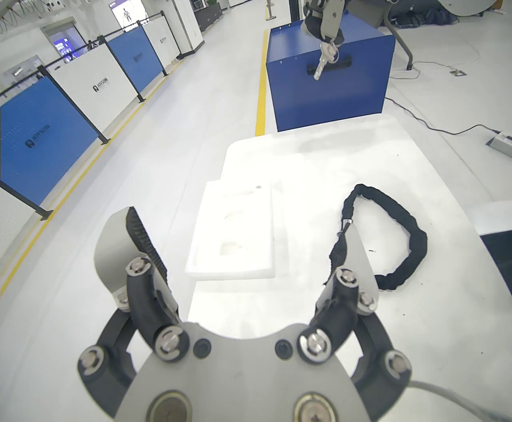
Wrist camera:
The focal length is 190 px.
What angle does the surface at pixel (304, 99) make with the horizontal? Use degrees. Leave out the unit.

85

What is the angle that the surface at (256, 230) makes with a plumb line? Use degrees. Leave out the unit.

84

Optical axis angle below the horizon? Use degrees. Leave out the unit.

49

